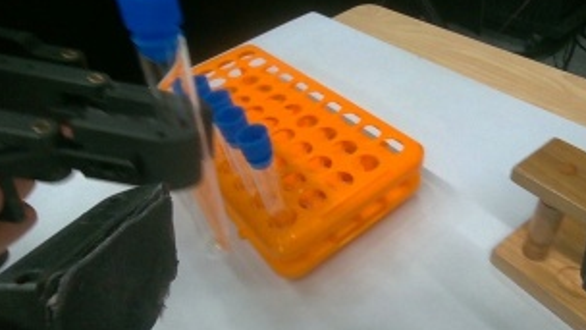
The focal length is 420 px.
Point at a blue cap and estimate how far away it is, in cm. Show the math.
Location: (255, 137)
Edge pixels: (249, 125), (262, 168)
Size in the image = sqrt((262 - 249)**2 + (168 - 125)**2) = 45 px
Physical size ~ 2.2 cm
Depth = focal length * physical size / size in the image = 420 * 2.2 / 45 = 20.5 cm
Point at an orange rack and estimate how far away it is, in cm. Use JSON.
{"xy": [347, 161], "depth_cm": 28.1}
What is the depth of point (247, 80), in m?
0.381
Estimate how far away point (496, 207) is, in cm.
29.8
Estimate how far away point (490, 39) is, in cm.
155.6
